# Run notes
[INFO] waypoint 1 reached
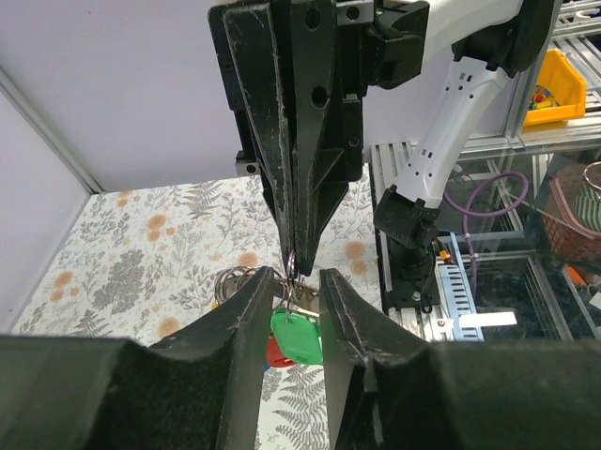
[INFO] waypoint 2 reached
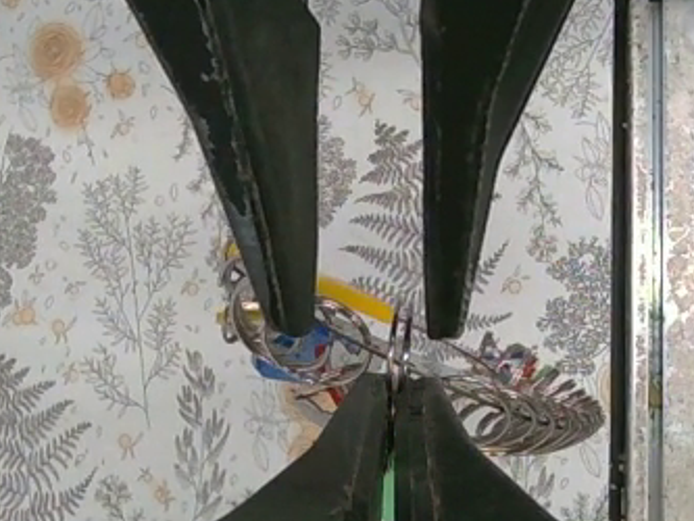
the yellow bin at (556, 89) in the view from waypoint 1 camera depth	815 millimeters
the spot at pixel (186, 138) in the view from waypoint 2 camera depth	537 millimeters
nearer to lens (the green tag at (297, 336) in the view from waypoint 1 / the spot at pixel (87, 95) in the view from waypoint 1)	The green tag at (297, 336) in the view from waypoint 1
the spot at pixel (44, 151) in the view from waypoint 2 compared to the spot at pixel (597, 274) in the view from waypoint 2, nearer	The spot at pixel (597, 274) in the view from waypoint 2
